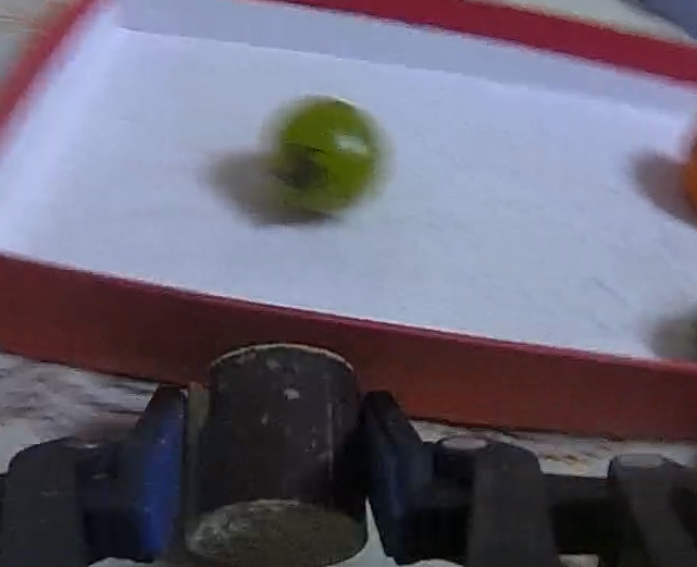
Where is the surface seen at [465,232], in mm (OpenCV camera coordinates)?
(37, -16, 250)

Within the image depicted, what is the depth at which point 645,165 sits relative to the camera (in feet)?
0.989

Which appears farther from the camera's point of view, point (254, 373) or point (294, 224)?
point (294, 224)

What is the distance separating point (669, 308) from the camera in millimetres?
242

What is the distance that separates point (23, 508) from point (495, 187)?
0.215m

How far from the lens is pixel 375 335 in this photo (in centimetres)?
16.7

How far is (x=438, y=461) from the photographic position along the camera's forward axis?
4.35 inches

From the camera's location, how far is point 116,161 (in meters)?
0.246

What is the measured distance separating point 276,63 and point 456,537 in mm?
239

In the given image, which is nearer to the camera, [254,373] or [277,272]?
[254,373]

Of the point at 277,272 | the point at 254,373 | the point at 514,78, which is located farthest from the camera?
the point at 514,78

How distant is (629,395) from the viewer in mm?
180

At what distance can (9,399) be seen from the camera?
0.567 ft

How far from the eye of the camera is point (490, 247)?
246 mm

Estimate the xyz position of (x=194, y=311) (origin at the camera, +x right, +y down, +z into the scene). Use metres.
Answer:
(-0.032, 0.006, 0.165)

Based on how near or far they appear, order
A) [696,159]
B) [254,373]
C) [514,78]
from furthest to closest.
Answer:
[514,78], [696,159], [254,373]

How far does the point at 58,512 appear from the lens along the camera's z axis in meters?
0.083

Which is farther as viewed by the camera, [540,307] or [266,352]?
[540,307]

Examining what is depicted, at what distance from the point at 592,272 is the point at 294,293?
97mm

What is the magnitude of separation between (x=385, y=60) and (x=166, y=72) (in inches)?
3.51

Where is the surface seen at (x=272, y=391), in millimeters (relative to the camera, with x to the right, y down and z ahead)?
(-13, 18, 136)

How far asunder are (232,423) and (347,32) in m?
0.220
